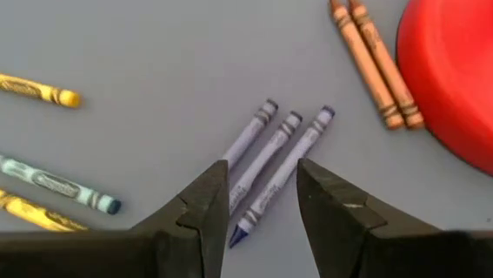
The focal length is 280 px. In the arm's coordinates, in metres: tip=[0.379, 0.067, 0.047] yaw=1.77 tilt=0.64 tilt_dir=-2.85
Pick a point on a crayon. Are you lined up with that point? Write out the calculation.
Crayon: at (96, 200)
Going straight down, the gripper lands at: (262, 187)
Error right in the image: about -0.088 m
Error up in the image: about -0.007 m
Image right, in the arm's axes = (cos(yaw), sin(yaw)) = (cos(1.77), sin(1.77)) = (-0.198, 0.980)
Image up, in the arm's axes = (-sin(yaw), cos(yaw)) = (-0.980, -0.198)
Move = error right * image right + error up * image up = -0.088 * (-0.198, 0.980) + (-0.007) * (-0.980, -0.198) = (0.024, -0.085) m
Target = tip + move = (0.379, 0.067) + (0.024, -0.085) = (0.403, -0.018) m
Distance to move = sqrt(0.024^2 + (-0.085)^2) = 0.088 m
Lined up (within 0.02 m)? 0.088 >= 0.02, so no
